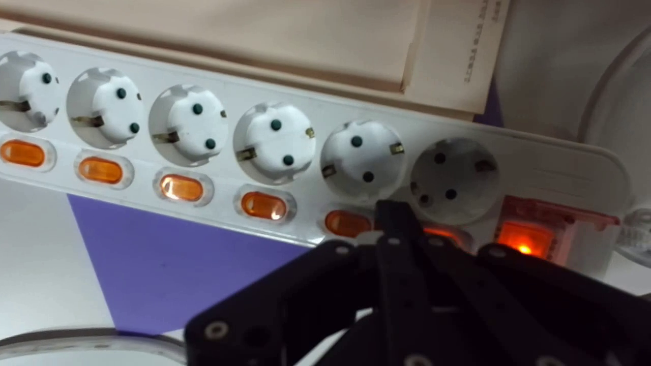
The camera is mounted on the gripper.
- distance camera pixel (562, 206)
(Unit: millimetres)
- About 162 millimetres
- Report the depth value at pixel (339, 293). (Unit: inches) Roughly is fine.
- About 5 inches
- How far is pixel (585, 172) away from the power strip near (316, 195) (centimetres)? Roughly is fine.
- About 12 centimetres
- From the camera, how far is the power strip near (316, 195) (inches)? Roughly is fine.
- About 7 inches
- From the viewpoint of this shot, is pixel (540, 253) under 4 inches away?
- No
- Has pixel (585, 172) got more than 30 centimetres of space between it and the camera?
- No
